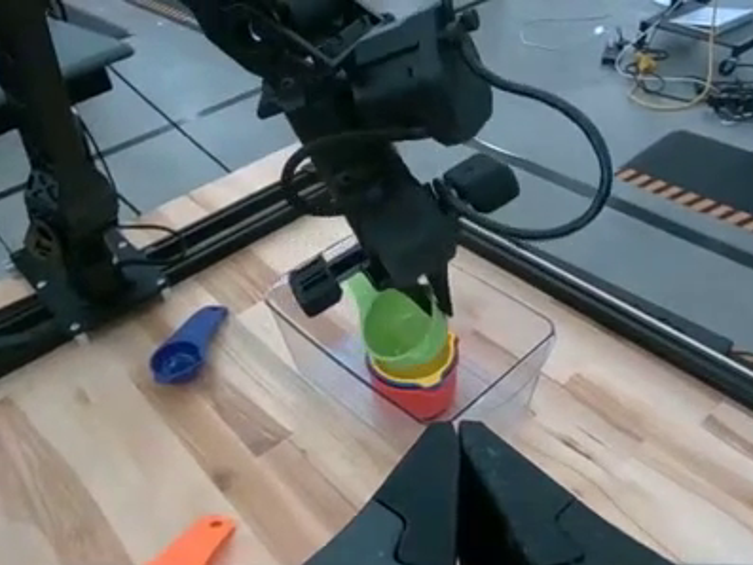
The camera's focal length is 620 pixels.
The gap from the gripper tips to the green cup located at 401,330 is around 40.3 centimetres.
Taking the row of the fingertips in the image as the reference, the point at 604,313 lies above it.
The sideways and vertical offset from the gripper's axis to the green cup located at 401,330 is 0.5 centimetres left and 11.4 centimetres down.
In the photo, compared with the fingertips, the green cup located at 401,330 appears higher.
